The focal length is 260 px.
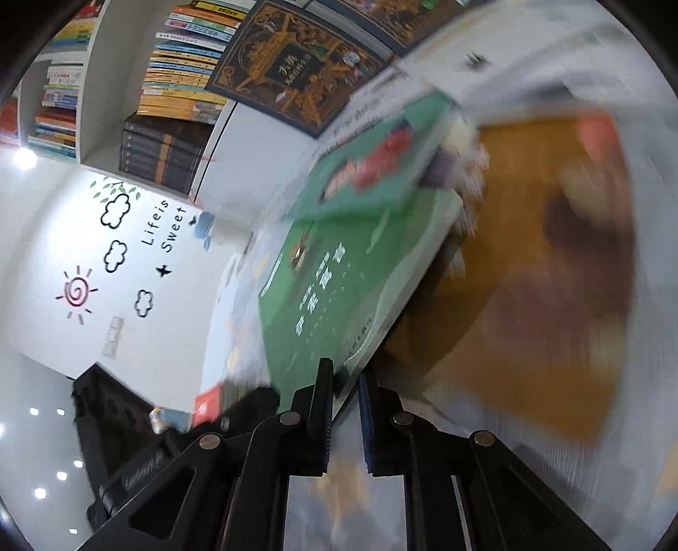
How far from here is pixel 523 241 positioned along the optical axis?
0.083 metres

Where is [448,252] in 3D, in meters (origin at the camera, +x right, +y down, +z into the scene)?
(0.050, -0.023, 0.114)

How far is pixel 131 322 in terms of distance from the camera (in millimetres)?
1209

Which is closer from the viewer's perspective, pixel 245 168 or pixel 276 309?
pixel 276 309

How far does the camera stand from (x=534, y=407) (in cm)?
6.5

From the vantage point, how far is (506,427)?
0.233ft

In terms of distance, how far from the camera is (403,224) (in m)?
0.123

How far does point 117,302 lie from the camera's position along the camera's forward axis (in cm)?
117.4

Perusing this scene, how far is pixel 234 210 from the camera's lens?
58.5 centimetres

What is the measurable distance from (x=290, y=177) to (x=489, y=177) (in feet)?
1.424

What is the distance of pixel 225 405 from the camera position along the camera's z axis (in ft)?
0.807

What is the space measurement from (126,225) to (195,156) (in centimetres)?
150.4

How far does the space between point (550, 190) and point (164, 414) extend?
2.071 m

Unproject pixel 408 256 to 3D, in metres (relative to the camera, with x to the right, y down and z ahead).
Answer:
(0.030, -0.020, 0.114)

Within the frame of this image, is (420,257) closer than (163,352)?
Yes

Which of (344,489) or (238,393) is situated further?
(238,393)

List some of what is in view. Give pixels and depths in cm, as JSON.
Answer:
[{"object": "green book", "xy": [339, 288], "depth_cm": 15.7}, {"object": "orange book", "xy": [530, 271], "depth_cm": 7.8}]

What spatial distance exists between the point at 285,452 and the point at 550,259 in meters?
0.111
